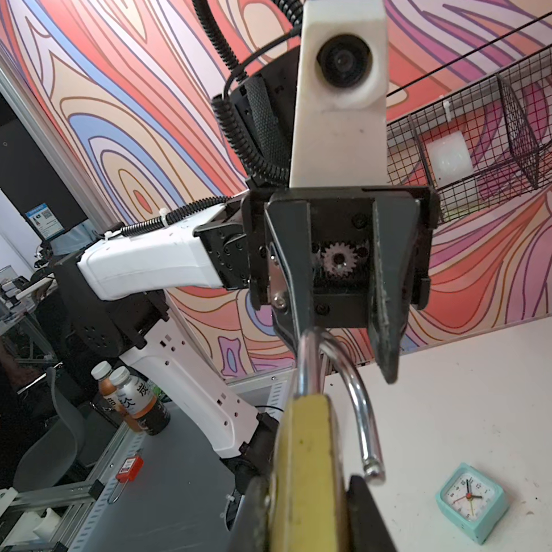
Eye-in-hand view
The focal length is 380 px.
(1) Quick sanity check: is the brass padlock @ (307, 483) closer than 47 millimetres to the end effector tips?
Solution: Yes
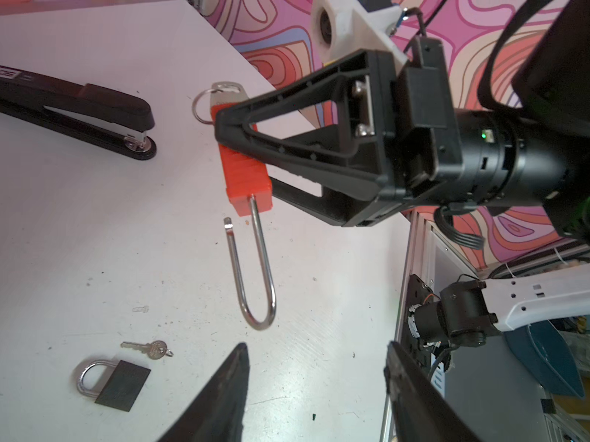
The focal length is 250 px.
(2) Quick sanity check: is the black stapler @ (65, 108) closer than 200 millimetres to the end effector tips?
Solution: No
